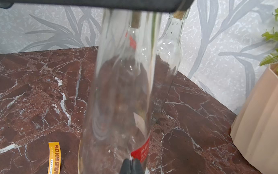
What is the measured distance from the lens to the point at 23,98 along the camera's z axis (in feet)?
1.113

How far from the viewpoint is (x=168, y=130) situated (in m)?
0.361

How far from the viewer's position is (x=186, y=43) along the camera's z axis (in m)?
0.594

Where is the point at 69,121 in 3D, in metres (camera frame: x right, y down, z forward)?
(-0.168, 0.076, 0.320)

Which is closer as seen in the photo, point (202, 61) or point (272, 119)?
point (272, 119)

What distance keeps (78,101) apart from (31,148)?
0.144 metres

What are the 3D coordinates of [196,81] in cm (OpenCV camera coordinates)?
(23.8, -2.0, 58.9)

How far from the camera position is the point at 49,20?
54.4cm

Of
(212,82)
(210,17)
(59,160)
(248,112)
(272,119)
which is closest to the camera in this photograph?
(59,160)

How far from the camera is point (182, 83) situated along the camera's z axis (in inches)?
21.38

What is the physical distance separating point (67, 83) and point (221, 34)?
53.4 cm

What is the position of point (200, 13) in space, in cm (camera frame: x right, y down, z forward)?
(22.8, -25.5, 52.3)

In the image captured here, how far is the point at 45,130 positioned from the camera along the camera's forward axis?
0.290 m

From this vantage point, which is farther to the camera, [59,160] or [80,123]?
[80,123]

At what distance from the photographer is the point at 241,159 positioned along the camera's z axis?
342 millimetres

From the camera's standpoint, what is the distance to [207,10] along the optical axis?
0.504m

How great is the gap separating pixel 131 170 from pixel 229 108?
53.4 cm

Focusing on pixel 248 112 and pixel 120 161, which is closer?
pixel 120 161

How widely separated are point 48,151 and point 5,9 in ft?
1.683

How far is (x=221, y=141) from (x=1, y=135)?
1.657 ft

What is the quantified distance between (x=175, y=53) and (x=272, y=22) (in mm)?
338

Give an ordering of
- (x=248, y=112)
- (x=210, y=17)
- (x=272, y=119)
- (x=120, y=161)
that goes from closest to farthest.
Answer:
(x=120, y=161) < (x=272, y=119) < (x=248, y=112) < (x=210, y=17)

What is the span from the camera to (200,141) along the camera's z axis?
1.172 feet
